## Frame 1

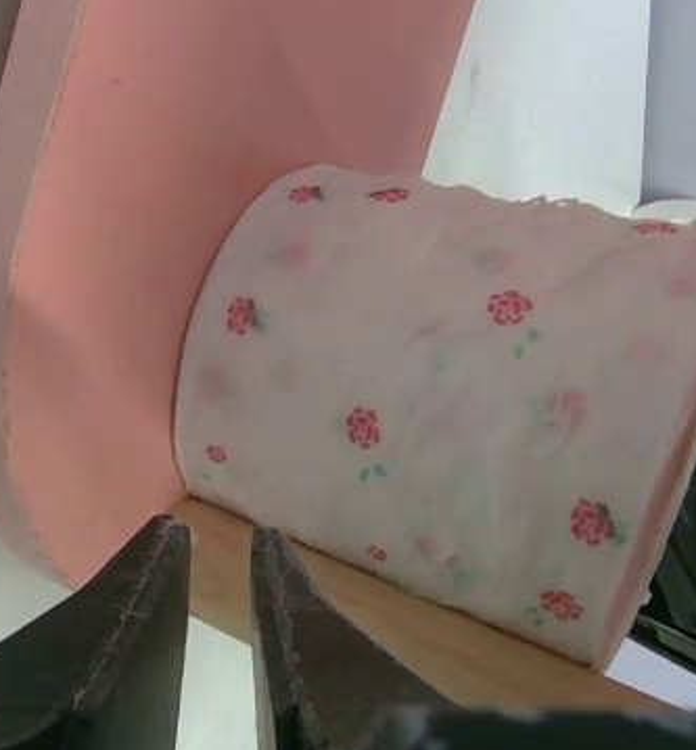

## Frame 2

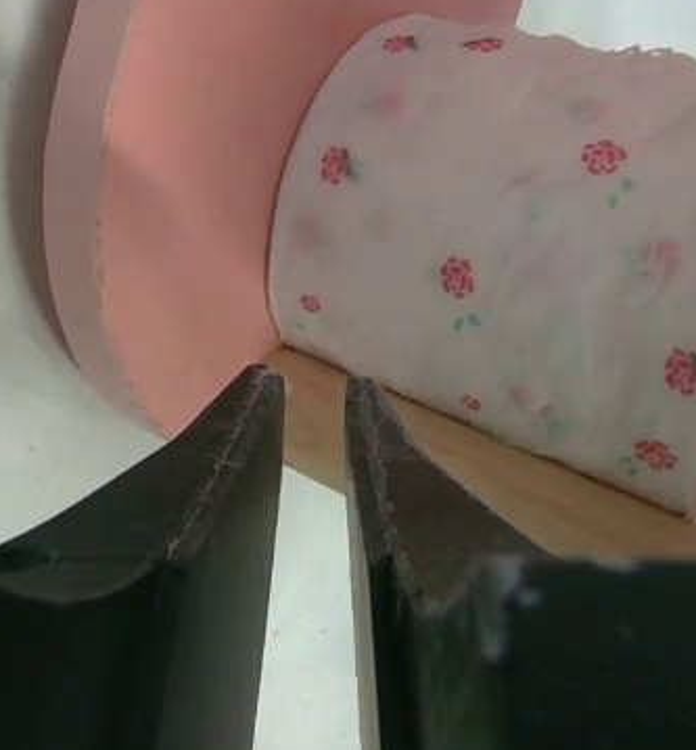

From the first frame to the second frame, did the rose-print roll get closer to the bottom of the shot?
no

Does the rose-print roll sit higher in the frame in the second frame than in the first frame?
yes

